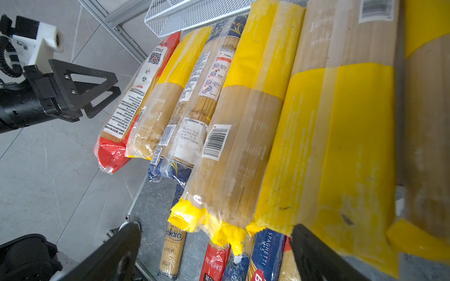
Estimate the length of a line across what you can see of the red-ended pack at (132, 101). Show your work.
True size ≈ 24.3 cm
Edge pixels: (104, 171), (156, 46)
Apparent size = √((156 − 104)² + (171 − 46)²) = 135 px
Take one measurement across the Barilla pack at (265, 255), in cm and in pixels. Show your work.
True size ≈ 7.0 cm
Edge pixels: (252, 253), (281, 259)
Apparent size = √((281 − 252)² + (259 − 253)²) = 30 px
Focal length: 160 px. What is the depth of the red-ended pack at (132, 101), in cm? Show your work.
Depth = focal length × true size ÷ apparent size = 160 × 24.3 ÷ 135 = 28.8 cm
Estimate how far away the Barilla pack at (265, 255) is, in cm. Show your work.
Depth = focal length × true size ÷ apparent size = 160 × 7.0 ÷ 30 = 37.3 cm
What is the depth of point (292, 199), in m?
0.116
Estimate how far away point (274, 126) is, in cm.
16.2
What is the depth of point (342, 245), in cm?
9.8
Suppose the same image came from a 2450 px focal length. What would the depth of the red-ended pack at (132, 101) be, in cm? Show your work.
Depth = focal length × true size ÷ apparent size = 2450 × 24.3 ÷ 135 = 441.0 cm
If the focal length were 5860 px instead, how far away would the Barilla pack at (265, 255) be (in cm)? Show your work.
Depth = focal length × true size ÷ apparent size = 5860 × 7.0 ÷ 30 = 1367.3 cm
